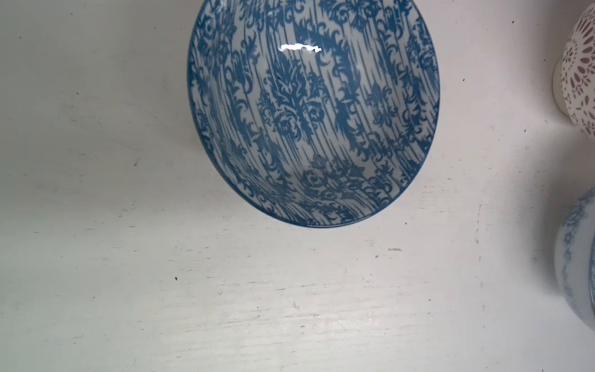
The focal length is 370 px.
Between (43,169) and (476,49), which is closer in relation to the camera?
(43,169)

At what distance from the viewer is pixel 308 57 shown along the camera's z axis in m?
0.211

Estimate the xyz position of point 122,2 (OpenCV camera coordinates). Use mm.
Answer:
(-86, -86, 200)

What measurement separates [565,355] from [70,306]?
0.352m

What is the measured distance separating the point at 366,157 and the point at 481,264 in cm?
12.7

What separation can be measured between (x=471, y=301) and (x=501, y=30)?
182 millimetres

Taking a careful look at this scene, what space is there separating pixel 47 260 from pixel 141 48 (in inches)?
4.33

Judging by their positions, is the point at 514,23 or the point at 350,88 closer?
the point at 350,88

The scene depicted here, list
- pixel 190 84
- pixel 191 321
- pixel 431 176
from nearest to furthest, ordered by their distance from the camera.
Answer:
pixel 190 84 < pixel 191 321 < pixel 431 176

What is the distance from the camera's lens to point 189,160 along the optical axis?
210mm

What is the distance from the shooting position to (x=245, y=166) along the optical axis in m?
0.185

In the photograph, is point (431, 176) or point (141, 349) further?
point (431, 176)

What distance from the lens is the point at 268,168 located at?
0.199 metres

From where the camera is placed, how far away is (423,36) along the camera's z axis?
17.9 centimetres

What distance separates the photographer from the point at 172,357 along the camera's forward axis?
0.211m

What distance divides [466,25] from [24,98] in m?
0.257

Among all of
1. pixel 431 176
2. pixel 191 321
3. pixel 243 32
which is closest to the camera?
pixel 243 32

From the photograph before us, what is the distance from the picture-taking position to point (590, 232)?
21.7 centimetres

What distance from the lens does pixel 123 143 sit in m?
0.202

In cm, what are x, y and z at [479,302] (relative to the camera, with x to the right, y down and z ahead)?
(13.4, 8.0, 25.8)

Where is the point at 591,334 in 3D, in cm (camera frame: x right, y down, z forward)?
(24.8, 11.7, 28.7)

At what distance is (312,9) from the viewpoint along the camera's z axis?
0.197m

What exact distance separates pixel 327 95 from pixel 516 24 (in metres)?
0.156
